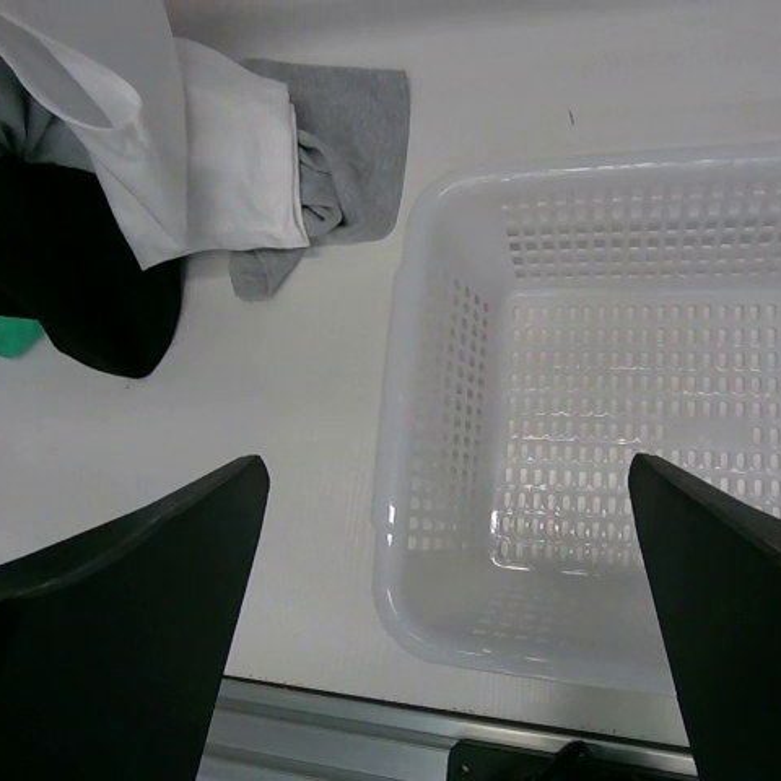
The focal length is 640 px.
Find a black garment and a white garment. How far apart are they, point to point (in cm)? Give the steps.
Black garment: at (28, 243), depth ≈ 42.7 cm
White garment: at (197, 196), depth ≈ 46.5 cm
Gap in the image plane ≈ 11.0 cm
Depth gap = 46.5 − 42.7 = 3.8 cm
Total distance = √(gap in the image plane² + depth gap²) = √(11.0² + 3.8²) = 11.6 cm
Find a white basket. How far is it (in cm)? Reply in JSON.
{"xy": [747, 316], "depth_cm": 39.8}
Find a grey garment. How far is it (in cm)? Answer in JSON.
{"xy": [353, 109], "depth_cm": 50.5}
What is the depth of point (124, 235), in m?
0.466
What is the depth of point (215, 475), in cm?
13.1
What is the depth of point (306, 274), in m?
0.487
